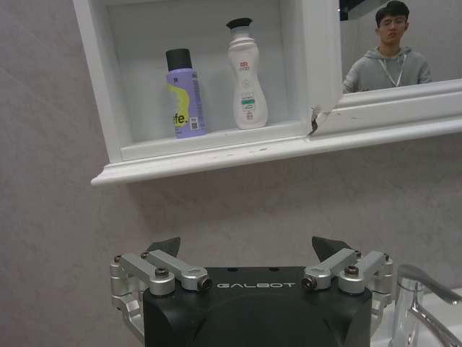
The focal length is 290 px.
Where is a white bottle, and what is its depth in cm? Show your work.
Position in the image: (250, 108)
Opposite edges: (242, 18), (252, 128)
Span in pixels = √((252 - 242)² + (128 - 18)²) = 110 px
Actual span ≈ 14.3 cm
Depth = focal length × actual span / span in pixels = 290 × 14.3 / 110 = 37.7 cm
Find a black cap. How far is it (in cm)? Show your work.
Position in the image: (178, 58)
Opposite edges: (166, 60), (190, 58)
Span in pixels = √((190 - 166)² + (60 - 58)²) = 24 px
Actual span ≈ 3.3 cm
Depth = focal length × actual span / span in pixels = 290 × 3.3 / 24 = 39.9 cm
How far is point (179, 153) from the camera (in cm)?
37.6
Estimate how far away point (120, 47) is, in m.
0.429
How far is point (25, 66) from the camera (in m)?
0.421
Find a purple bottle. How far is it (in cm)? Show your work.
Position in the image: (182, 77)
Opposite edges: (177, 49), (191, 136)
Span in pixels = √((191 - 177)² + (136 - 49)²) = 88 px
Actual span ≈ 12.2 cm
Depth = focal length × actual span / span in pixels = 290 × 12.2 / 88 = 40.2 cm
